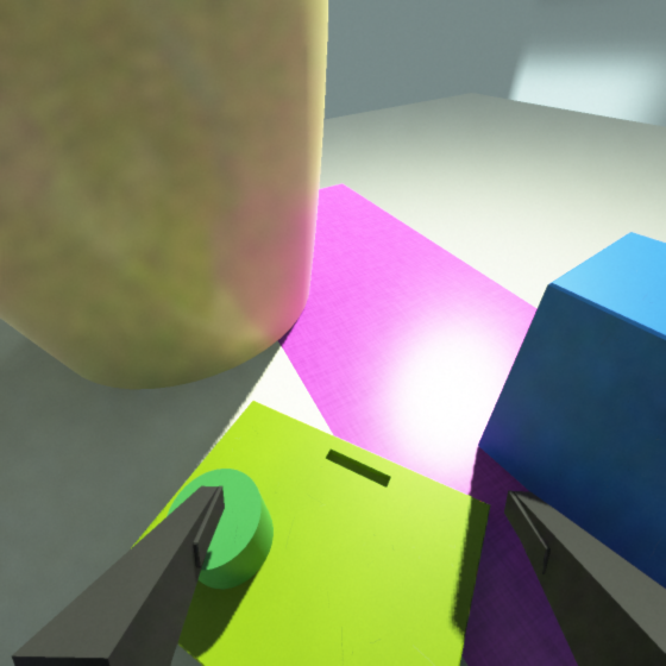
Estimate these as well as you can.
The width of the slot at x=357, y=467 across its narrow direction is 0.6 centimetres.
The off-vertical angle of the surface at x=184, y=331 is 10°.
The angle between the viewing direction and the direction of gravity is 47°.
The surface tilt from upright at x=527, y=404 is 0°.
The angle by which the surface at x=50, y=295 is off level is 81°.
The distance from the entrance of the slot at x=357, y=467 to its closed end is 0.5 centimetres.
